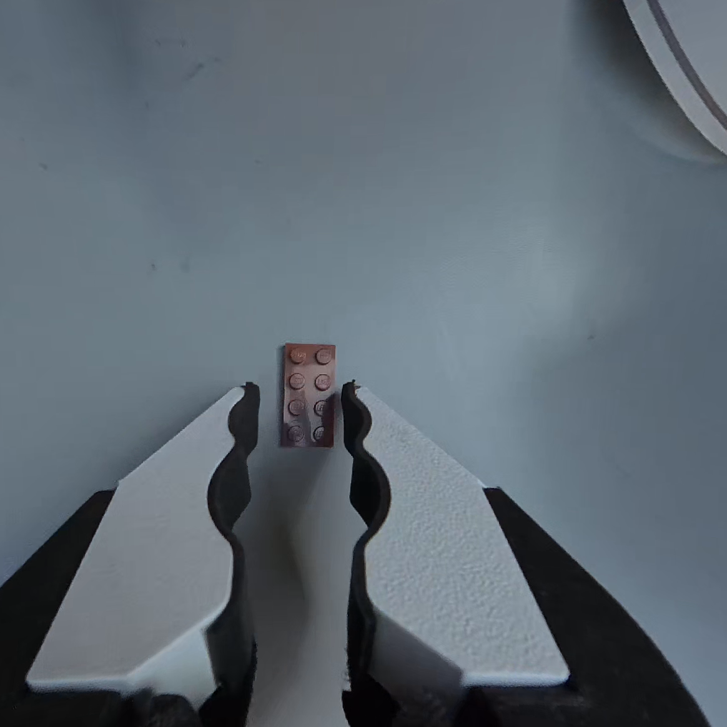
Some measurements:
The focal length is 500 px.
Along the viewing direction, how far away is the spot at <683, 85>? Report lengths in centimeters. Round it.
18 cm.

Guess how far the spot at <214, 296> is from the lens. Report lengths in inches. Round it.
6 in.

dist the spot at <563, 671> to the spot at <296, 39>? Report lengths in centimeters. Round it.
19 cm.

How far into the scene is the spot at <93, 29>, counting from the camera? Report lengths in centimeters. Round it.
16 cm.

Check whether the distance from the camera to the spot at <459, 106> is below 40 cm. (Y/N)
Y.

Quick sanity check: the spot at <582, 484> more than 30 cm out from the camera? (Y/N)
N.

